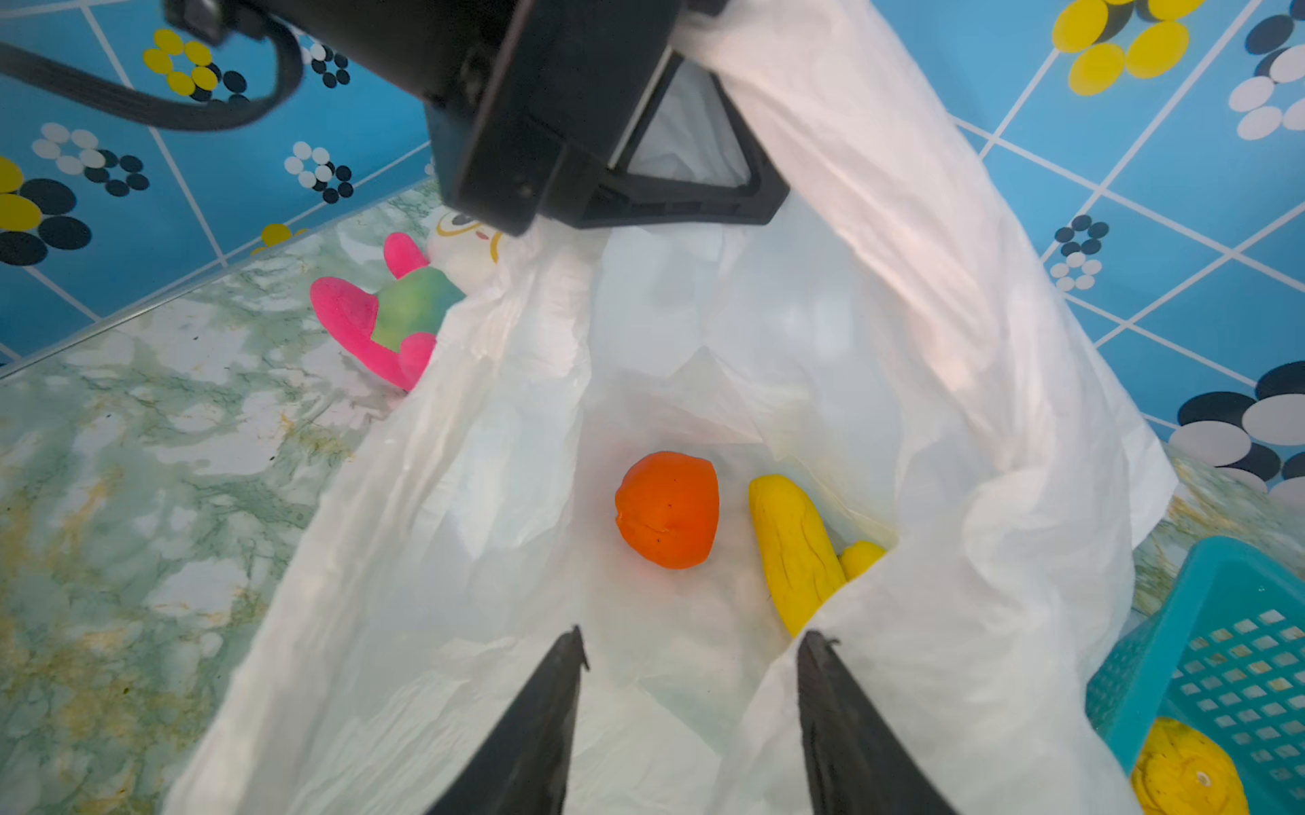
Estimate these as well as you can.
Prompt: Told to pick the object farther right in the photo, which should the robot choose: the orange fruit at [668, 496] or the pink plush toy?
Response: the orange fruit

Prompt: If the photo were rotated 180 degrees, which side would the pink plush toy end up on, right or left?
Response: right

Prompt: Sweeping upward from the bottom border of the picture, would the orange fruit at [668, 496] be reached after the pink plush toy?
Response: no

Prompt: If the screen darkens row by row starting at the top, which of the orange fruit at [668, 496] or the pink plush toy goes dark first?
Response: the pink plush toy

